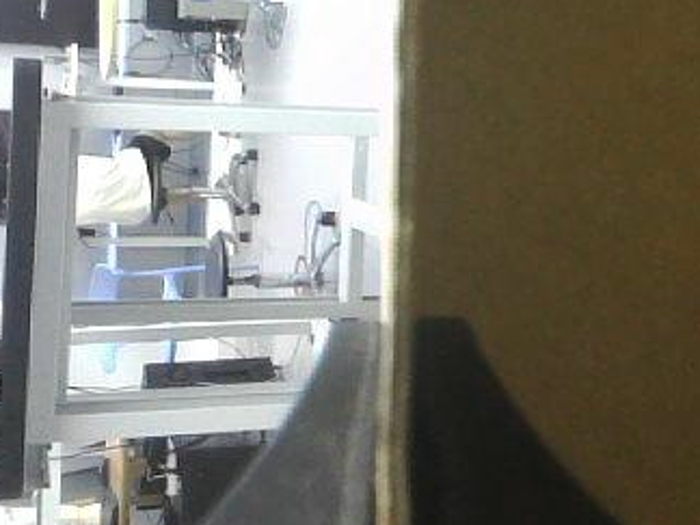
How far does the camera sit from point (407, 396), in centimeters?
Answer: That's 10.3 centimeters.
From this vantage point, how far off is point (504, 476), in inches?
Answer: 3.4 inches or so.
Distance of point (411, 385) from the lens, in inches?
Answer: It's about 4.1 inches away.
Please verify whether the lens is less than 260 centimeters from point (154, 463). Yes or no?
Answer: No.
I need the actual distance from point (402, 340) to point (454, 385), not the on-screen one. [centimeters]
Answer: roughly 1.1 centimeters
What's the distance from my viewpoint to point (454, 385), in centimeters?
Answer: Point (454, 385) sits about 10.0 centimeters away.
